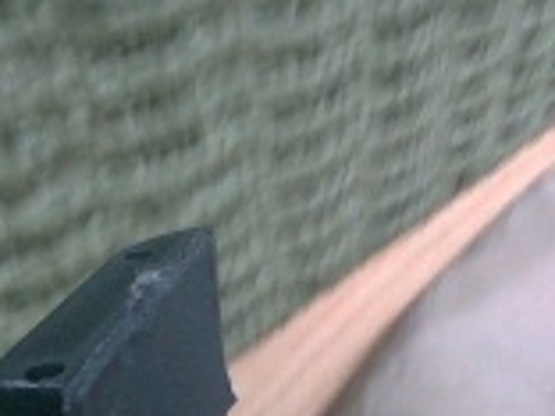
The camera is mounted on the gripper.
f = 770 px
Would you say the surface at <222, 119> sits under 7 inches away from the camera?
Yes.
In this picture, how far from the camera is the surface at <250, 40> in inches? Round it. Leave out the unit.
5
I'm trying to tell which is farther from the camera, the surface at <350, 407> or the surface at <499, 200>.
surface at <499, 200>
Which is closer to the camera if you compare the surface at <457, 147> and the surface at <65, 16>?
surface at <65, 16>
